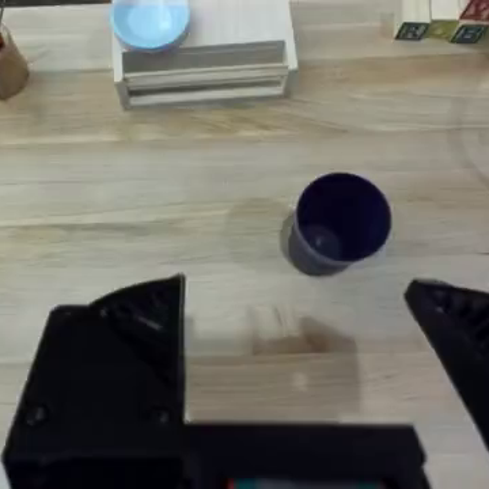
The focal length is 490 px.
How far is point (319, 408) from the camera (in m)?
0.457
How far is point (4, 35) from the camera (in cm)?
50.1
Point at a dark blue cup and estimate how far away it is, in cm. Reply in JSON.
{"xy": [342, 216], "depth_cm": 46.1}
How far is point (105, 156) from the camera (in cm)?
53.0
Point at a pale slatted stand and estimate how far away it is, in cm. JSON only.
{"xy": [234, 63], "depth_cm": 51.6}
